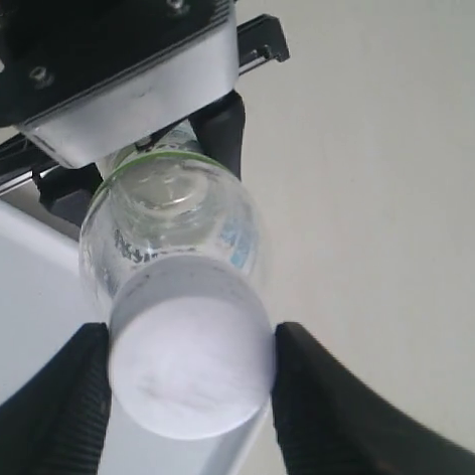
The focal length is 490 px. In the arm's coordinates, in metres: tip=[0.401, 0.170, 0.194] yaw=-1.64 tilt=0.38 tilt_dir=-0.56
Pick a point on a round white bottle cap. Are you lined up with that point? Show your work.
Round white bottle cap: pixel (188, 363)
Spot straight below the gripper: (123, 264)
Offset right in the image ≈ -0.006 m (as if seen from straight overhead; perspective puts the point's pixel right of the landing spot)
Offset up in the image ≈ 0.008 m (as if seen from straight overhead; perspective puts the point's pixel below the landing spot)
Image right, in the arm's axes = (cos(yaw), sin(yaw)) = (cos(-1.64), sin(-1.64)) = (-0.069, -0.998)
Image up, in the arm's axes = (-sin(yaw), cos(yaw)) = (0.998, -0.069)
Move = offset right × image right + offset up × image up = -0.006 × (-0.069, -0.998) + 0.008 × (0.998, -0.069) = (0.008, 0.005) m
Target = tip + move = (0.401, 0.170) + (0.008, 0.005) = (0.409, 0.175) m
Length of the move = √(0.008² + 0.005²) = 0.009 m
Lined up (within 0.02 m)? 0.009 < 0.02, so yes
